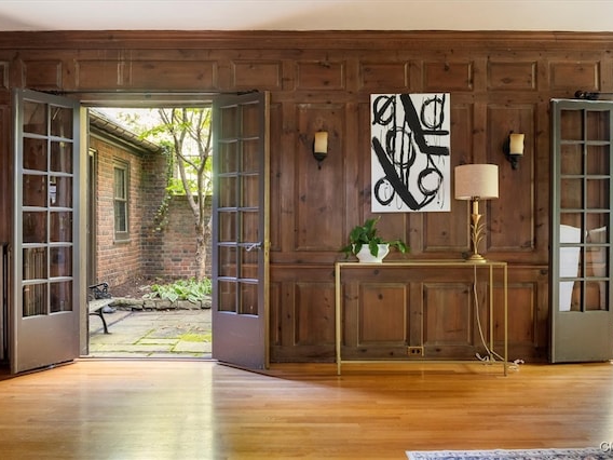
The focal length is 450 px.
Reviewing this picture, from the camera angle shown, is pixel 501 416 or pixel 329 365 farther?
pixel 329 365

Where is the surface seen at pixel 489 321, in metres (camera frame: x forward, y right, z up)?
(4.05, 1.63, -0.81)

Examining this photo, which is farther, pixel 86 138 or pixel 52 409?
pixel 86 138

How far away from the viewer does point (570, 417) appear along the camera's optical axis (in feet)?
9.37

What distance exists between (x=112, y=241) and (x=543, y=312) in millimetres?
6824

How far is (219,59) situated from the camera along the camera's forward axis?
13.2 ft

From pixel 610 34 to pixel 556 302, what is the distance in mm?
2426

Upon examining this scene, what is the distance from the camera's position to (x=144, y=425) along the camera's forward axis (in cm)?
266

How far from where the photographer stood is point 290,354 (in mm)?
4006

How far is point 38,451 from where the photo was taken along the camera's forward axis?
2356mm

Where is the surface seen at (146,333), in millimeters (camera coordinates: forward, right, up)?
(5358, -1916, -1232)

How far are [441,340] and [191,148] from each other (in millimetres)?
6560

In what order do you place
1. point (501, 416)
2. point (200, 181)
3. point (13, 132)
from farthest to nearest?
point (200, 181) > point (13, 132) > point (501, 416)

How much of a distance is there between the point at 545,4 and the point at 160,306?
6.04 meters

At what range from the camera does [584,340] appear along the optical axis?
159 inches

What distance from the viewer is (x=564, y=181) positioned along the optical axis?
4.09 metres

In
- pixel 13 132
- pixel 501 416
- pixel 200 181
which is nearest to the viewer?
pixel 501 416

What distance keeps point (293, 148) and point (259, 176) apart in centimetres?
46

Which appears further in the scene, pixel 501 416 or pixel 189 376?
pixel 189 376

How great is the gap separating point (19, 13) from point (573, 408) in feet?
16.5

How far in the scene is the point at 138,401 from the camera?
306 centimetres

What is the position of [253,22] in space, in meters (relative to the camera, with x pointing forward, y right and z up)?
(3.78, -0.45, 1.74)

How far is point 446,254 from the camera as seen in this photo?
4.02 metres
